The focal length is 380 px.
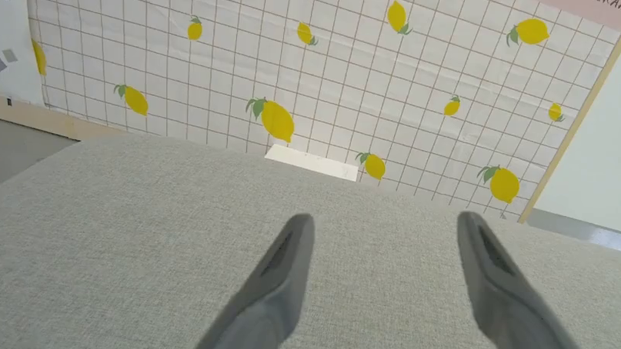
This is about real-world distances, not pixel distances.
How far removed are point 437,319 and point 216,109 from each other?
79.6 centimetres

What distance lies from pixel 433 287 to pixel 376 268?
4.7 cm

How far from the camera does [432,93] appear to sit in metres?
0.824

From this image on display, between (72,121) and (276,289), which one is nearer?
(276,289)

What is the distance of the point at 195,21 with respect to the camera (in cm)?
84.9

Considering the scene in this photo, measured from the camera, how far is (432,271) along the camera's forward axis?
11.55 inches

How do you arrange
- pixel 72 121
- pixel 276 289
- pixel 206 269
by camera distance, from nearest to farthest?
1. pixel 276 289
2. pixel 206 269
3. pixel 72 121

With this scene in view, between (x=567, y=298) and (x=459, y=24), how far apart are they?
0.632 meters

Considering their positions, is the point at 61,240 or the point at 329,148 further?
the point at 329,148

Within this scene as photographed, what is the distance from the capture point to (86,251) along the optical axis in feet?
0.870

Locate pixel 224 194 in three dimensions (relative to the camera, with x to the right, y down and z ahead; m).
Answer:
(-0.076, 0.017, 0.348)

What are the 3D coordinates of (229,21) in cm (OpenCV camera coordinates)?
(-16.7, -32.3, 83.7)

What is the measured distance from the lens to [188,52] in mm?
883

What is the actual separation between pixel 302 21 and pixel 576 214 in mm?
998

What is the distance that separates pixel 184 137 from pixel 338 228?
0.745m

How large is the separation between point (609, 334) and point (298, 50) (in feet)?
2.459

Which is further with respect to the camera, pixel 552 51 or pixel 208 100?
pixel 208 100

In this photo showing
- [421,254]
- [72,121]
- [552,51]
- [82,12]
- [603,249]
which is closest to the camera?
[421,254]

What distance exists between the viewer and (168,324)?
22.1 centimetres

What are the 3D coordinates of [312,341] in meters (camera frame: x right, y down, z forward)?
(0.001, 0.100, 0.221)

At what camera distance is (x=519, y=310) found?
6.7 cm

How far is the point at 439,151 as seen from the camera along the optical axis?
87.8cm

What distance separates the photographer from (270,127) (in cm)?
93.1
